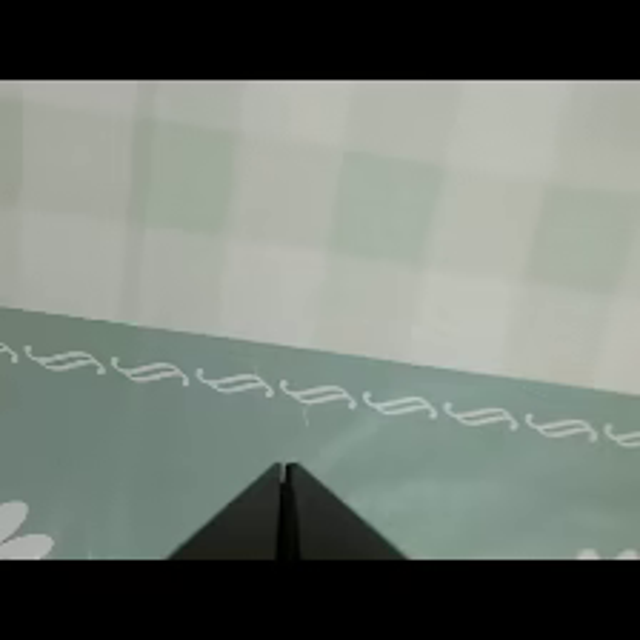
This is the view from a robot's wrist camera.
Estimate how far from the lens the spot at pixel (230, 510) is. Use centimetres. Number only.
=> 15.7
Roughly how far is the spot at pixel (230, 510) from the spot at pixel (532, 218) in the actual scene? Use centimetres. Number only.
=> 18.7
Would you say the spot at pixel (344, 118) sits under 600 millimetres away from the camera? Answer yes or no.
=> Yes
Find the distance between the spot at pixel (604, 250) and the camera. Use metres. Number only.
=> 0.273
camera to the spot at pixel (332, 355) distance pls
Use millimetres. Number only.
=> 285
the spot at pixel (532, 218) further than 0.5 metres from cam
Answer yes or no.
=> No
